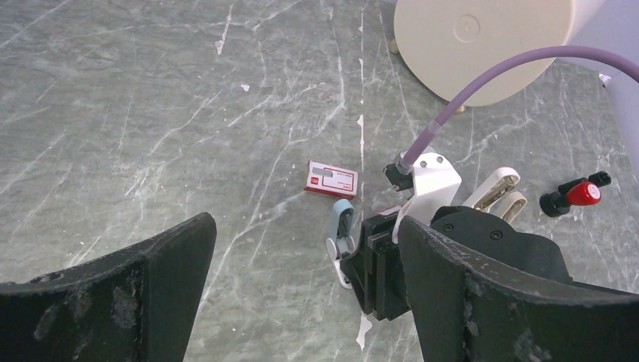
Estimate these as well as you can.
The z-distance from the camera to point 416,89 is 22.1 inches.
Seen from the camera, point 73,135 lies at a depth of 14.7 inches.
Relative to the camera, point 148,130 sits at a depth of 15.8 inches.
Seen from the camera, point 125,118 lies at a depth of 15.7 inches.
Looking through the camera, point 254,40 is about 19.6 inches away.
In this image, the depth of point 334,311 is roughly 15.2 inches.
